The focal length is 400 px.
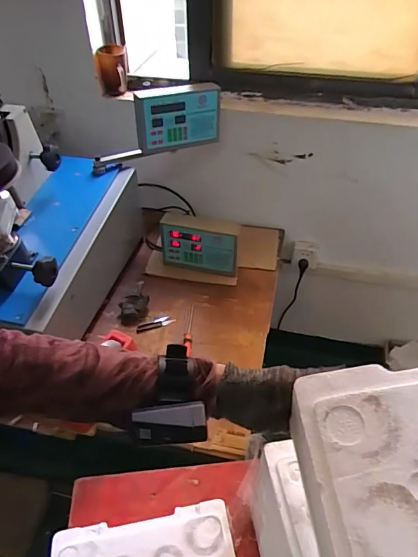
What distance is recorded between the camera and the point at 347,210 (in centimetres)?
126.7

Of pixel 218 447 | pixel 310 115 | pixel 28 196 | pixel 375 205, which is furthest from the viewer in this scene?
pixel 375 205

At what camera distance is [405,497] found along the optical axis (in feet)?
0.95

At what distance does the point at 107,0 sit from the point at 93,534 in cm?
123.7

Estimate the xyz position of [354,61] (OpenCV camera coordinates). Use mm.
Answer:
(392, -586, 1085)

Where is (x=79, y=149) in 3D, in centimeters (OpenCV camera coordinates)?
(-40.8, -40.8, 126.8)

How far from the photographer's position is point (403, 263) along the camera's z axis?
4.405 ft

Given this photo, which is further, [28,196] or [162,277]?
[162,277]

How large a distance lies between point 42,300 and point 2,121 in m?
0.42

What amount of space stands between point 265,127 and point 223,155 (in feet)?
0.48

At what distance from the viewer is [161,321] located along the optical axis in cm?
105.1

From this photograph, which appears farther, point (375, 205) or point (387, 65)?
point (375, 205)

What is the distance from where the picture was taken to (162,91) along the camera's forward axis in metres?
1.03

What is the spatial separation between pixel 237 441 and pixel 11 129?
853 millimetres

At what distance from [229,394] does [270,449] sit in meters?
0.18

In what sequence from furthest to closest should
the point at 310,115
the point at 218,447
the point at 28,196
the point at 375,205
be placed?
1. the point at 375,205
2. the point at 310,115
3. the point at 28,196
4. the point at 218,447

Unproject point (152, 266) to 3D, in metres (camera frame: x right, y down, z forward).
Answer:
(-0.168, -0.037, 1.190)

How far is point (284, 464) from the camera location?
1.689 ft

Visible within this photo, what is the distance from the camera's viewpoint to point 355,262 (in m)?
1.38

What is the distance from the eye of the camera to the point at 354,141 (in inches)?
43.77

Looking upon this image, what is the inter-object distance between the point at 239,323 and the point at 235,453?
13.58 inches

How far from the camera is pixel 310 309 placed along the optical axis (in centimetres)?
152.7
